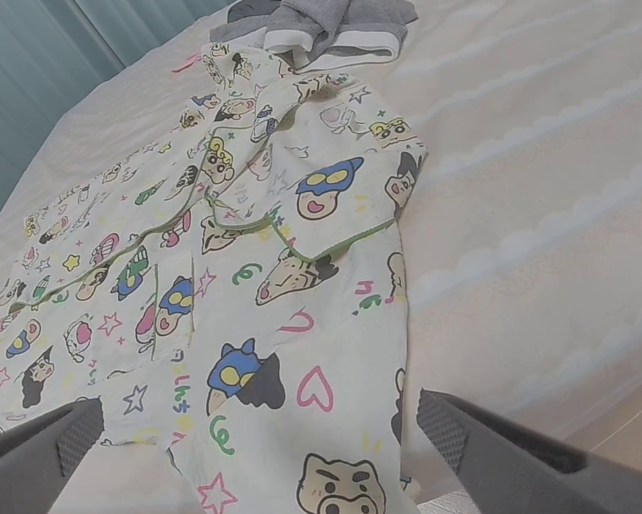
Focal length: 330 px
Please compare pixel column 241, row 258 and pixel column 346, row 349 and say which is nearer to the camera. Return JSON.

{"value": "pixel column 346, row 349"}

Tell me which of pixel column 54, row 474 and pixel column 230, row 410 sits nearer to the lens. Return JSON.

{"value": "pixel column 54, row 474"}

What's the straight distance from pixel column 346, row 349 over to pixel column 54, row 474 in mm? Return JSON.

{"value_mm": 138}

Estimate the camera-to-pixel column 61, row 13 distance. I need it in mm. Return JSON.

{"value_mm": 958}

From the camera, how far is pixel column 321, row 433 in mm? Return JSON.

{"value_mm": 159}

